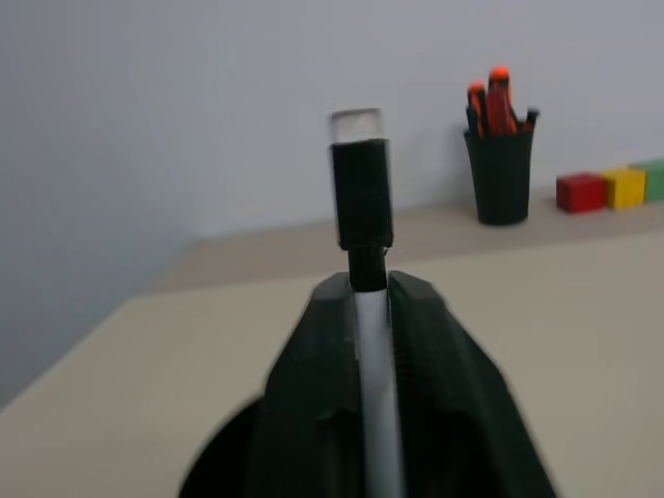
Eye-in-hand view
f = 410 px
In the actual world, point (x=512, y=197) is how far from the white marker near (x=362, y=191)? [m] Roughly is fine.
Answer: ~0.48 metres.
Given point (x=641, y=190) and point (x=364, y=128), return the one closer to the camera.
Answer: Point (x=364, y=128).
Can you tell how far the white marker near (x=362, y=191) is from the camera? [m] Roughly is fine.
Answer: ~0.09 metres.
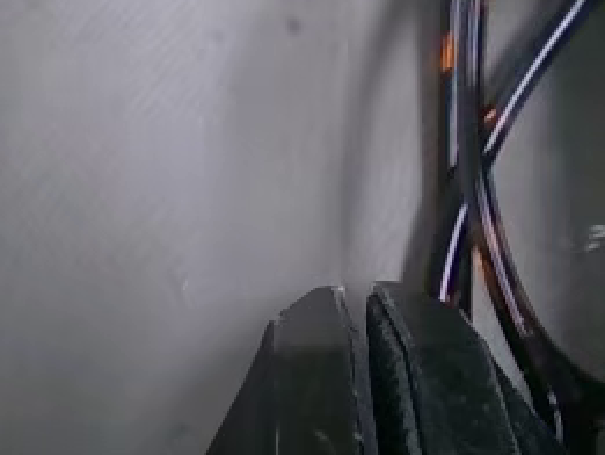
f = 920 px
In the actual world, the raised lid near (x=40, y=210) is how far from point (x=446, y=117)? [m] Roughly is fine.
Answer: ~0.05 metres.
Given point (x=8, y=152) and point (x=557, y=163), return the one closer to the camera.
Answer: Point (x=8, y=152).
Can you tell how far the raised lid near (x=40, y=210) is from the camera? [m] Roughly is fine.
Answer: ~0.09 metres.
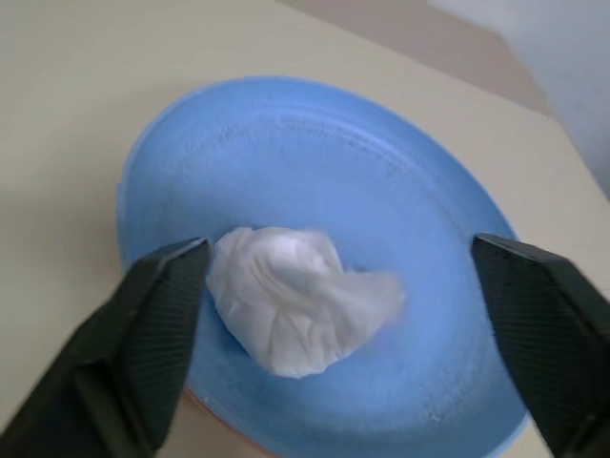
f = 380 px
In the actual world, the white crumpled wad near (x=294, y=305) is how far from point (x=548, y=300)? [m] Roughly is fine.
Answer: ~0.09 metres.
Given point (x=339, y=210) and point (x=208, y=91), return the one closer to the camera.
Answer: Point (x=208, y=91).
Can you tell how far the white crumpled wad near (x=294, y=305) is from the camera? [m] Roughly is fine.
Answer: ~0.14 metres.
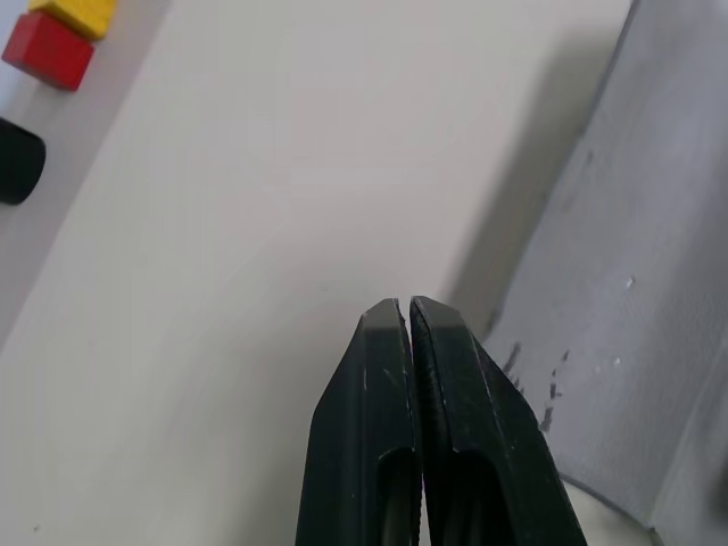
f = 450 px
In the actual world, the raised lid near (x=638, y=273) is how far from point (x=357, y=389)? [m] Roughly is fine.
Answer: ~0.10 metres.
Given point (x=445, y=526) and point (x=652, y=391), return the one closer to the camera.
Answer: Point (x=445, y=526).
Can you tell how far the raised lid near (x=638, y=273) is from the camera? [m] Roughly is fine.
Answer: ~0.13 metres.
